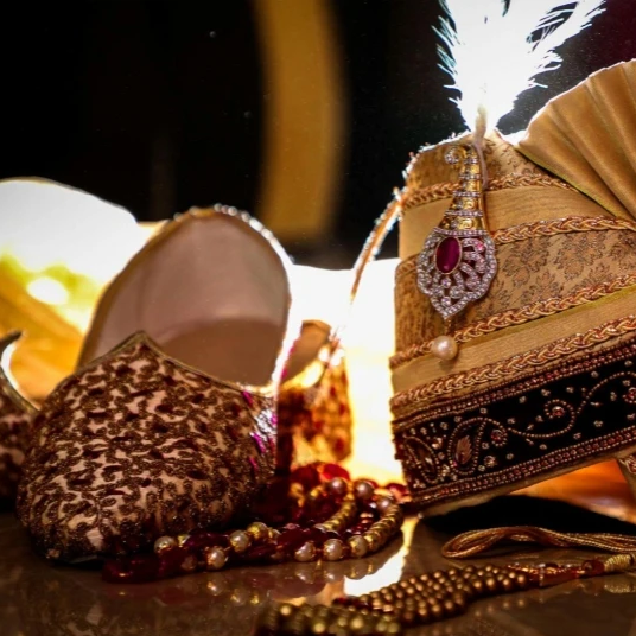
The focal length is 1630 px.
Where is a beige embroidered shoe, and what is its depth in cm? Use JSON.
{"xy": [166, 395], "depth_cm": 72.5}
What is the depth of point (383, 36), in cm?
89.9
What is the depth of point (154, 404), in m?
0.720
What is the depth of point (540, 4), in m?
0.753
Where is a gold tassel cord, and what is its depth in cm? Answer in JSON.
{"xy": [545, 539], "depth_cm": 71.6}
